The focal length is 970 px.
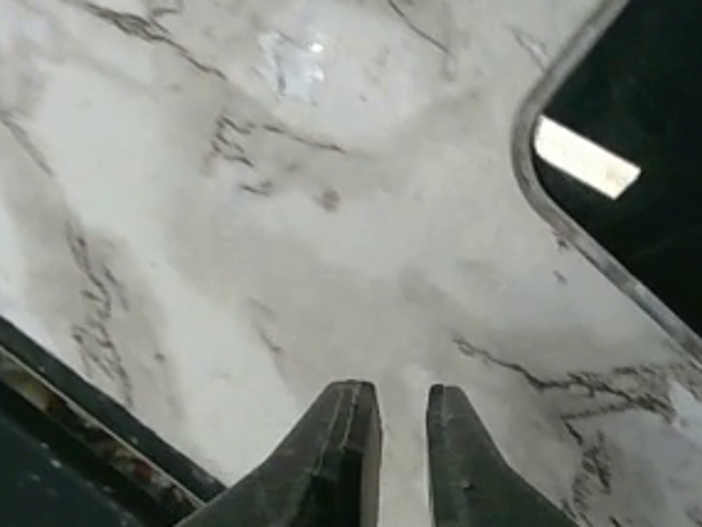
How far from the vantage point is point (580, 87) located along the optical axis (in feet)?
0.506

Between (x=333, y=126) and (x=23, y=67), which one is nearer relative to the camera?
(x=333, y=126)

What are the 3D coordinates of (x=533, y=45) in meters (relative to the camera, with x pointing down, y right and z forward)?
(-0.036, 0.030, 0.158)

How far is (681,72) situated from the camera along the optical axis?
14.3 cm

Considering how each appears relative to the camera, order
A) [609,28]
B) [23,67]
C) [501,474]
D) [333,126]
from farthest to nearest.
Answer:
[23,67] → [333,126] → [609,28] → [501,474]

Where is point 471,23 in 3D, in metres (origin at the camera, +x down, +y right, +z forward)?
(-0.040, 0.020, 0.162)

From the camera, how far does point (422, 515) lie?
189 mm

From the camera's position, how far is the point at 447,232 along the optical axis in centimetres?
17.3

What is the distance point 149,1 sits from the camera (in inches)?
7.55

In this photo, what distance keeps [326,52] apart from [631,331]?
0.241 feet

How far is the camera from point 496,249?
17.0 centimetres

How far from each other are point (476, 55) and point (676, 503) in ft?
0.280

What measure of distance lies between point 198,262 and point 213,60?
4.1cm

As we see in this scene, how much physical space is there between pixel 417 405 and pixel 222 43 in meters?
0.078

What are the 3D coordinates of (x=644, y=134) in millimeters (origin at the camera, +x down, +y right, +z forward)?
(-20, 46, 148)

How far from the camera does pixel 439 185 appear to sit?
172mm

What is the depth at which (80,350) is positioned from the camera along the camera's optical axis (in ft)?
0.728

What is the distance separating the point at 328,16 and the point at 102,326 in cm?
8.8

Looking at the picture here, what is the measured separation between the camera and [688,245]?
15.0 centimetres

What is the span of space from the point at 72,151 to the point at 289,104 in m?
0.055

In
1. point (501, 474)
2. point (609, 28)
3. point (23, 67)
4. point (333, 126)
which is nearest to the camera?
point (501, 474)

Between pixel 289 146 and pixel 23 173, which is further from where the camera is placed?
pixel 23 173

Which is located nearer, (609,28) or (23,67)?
(609,28)
